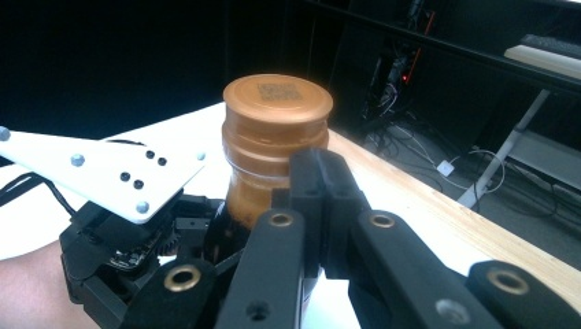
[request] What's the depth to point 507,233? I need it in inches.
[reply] That's 16.7in.
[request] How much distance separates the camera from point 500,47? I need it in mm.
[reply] Depth: 1533mm.
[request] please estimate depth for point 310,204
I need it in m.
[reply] Close to 0.078m.
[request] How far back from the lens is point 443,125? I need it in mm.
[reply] It's roughly 1763mm from the lens.
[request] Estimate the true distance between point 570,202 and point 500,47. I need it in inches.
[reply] Looks like 36.8in.
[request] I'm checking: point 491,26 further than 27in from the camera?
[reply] yes
